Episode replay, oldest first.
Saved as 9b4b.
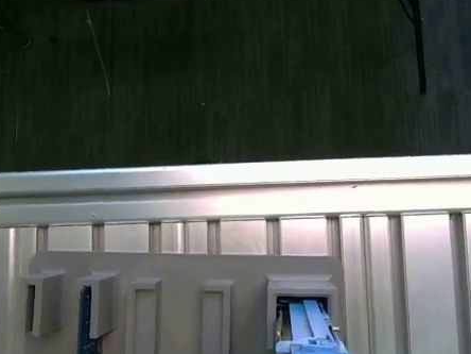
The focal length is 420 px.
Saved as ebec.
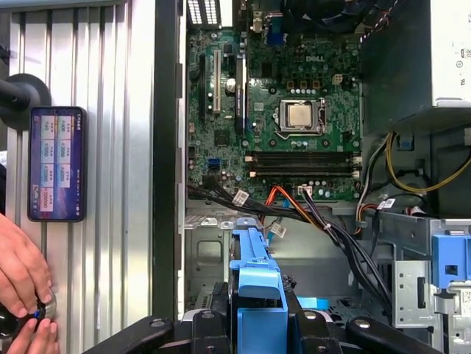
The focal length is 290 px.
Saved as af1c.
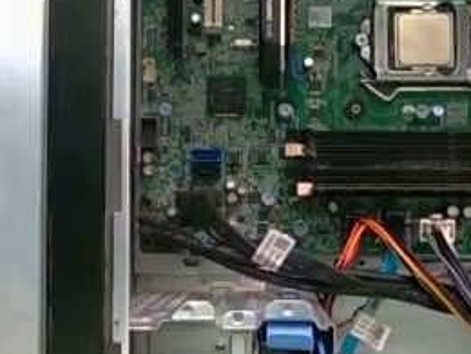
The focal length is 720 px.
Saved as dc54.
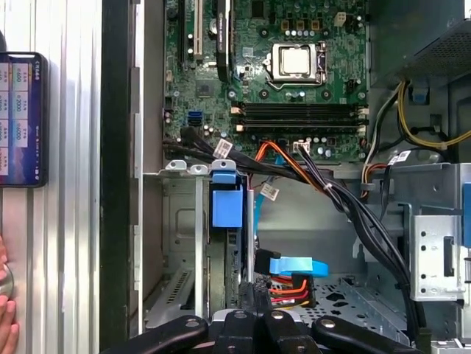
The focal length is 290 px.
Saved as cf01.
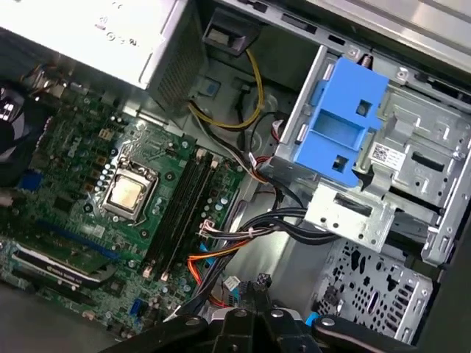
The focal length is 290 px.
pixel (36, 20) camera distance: 0.213m.
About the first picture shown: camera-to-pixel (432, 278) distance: 0.263m.
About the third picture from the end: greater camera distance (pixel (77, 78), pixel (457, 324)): Pixel (457, 324).
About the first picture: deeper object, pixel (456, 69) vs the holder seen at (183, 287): Pixel (456, 69).
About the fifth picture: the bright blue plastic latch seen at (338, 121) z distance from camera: 0.207m.
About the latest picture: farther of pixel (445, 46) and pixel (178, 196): Pixel (178, 196).
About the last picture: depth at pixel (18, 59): 0.270m.
